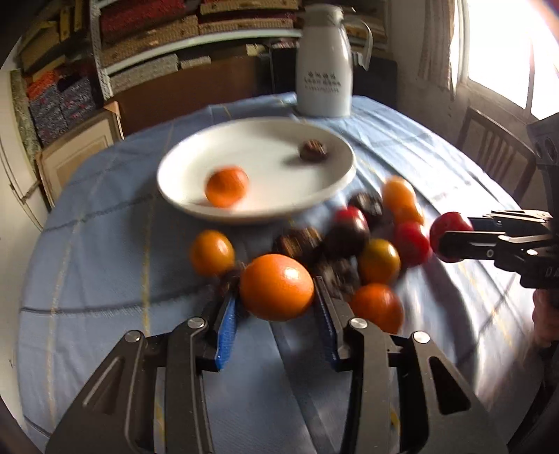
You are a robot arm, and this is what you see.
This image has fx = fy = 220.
(1) If the photo is flipped horizontally, on which side of the white thermos jug would the smaller orange fruit at (x=212, y=253) appear: right or left?
Solution: Right
(2) Drawing a vertical divider line midway between the smaller orange fruit at (x=212, y=253) and the white thermos jug, which side of it is the white thermos jug on, left or right?
Solution: Right
(3) Suppose the white thermos jug were placed in the large orange at (x=276, y=289)'s spot. Would it appear larger in the camera image than it does now?
Solution: Yes
(4) Towing the smaller orange fruit at (x=212, y=253) and the white thermos jug away from the lens together, is the white thermos jug the trailing one?
Solution: No
(5) If someone denied that the large orange at (x=276, y=289) is nearer the camera than the smaller orange fruit at (x=212, y=253), would they be right or wrong?
Solution: Wrong
